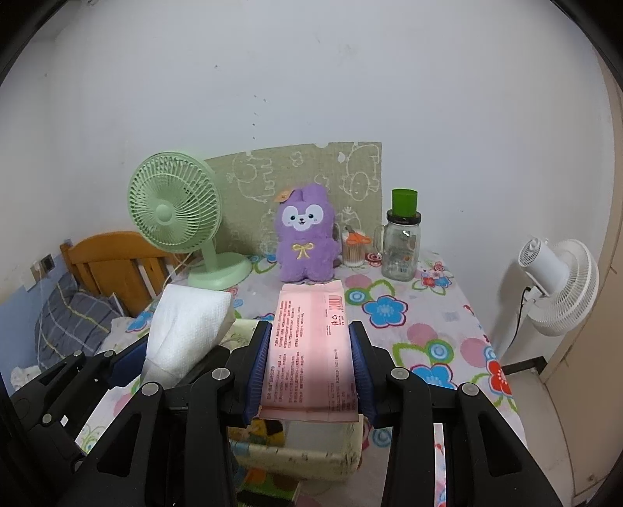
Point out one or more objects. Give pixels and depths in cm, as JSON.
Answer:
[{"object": "fabric storage box", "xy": [296, 453], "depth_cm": 13.4}, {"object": "bench", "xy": [423, 332], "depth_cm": 34.8}, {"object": "pink tissue pack", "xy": [309, 343], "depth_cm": 10.6}]

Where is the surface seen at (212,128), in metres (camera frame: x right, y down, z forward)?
(-0.246, -0.352, 0.498)

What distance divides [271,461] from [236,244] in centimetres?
58.2

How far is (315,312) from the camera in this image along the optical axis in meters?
0.123

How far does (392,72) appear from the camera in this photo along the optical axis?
0.387 meters

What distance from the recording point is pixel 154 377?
0.288 ft

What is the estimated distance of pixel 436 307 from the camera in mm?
395

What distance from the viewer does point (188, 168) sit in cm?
35.6

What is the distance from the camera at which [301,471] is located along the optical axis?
14.5 cm

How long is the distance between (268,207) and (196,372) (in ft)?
1.756

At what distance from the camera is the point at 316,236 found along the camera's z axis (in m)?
0.492

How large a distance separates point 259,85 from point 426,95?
394mm

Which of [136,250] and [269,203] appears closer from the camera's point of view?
[269,203]

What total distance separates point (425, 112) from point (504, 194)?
1.028 feet

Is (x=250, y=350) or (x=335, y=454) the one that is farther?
(x=335, y=454)

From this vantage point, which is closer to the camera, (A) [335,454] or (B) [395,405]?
(B) [395,405]

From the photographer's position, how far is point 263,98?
454mm

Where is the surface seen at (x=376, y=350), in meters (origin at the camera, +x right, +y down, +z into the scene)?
(0.027, 0.034, 0.091)
